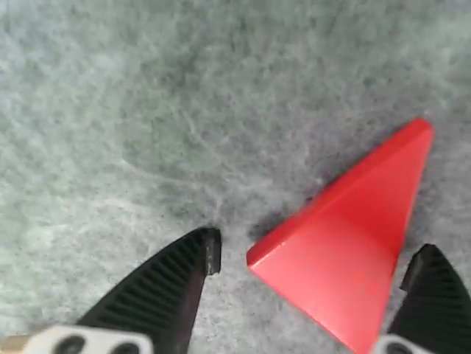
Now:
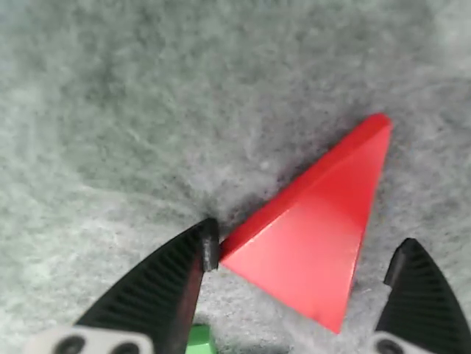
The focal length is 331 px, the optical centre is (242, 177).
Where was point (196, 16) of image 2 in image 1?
[286, 38]
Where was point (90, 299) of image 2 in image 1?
[80, 280]
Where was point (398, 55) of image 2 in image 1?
[448, 123]
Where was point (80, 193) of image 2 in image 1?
[118, 168]
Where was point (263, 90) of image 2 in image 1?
[321, 119]
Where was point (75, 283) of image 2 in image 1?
[72, 258]
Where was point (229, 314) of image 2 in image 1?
[211, 336]
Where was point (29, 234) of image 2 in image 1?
[50, 194]
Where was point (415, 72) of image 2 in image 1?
[458, 142]
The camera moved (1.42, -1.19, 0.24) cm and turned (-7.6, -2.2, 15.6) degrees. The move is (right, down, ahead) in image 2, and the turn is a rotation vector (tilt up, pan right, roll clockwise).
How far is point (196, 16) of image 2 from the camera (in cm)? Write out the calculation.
Match in image 1: (286, 38)
Lens distortion: small
Without the rotation = (286, 38) rotated by (7.6, 2.2, -15.6) degrees = (254, -26)
Shift in x = 254 - 196 = 58 px
Pixels from centre = 254 - 242 = 12 px
Depth = (focal length * move right - pixels from centre * move ahead) / shift = (331 * 1.42 - 12 * 0.24) / 58 = (470.02 - 2.88) / 58 = 467.14 / 58 = 8.1 cm
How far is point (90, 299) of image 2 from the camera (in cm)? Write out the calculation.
Match in image 1: (80, 280)
Lens distortion: small
Without the rotation = (80, 280) rotated by (7.6, 2.2, -15.6) degrees = (127, 268)
Shift in x = 127 - 90 = 37 px
Pixels from centre = 127 - 242 = -115 px
Depth = (focal length * move right - pixels from centre * move ahead) / shift = (331 * 1.42 - (-115) * 0.24) / 37 = (470.02 - (-27.6)) / 37 = 497.62 / 37 = 13.4 cm
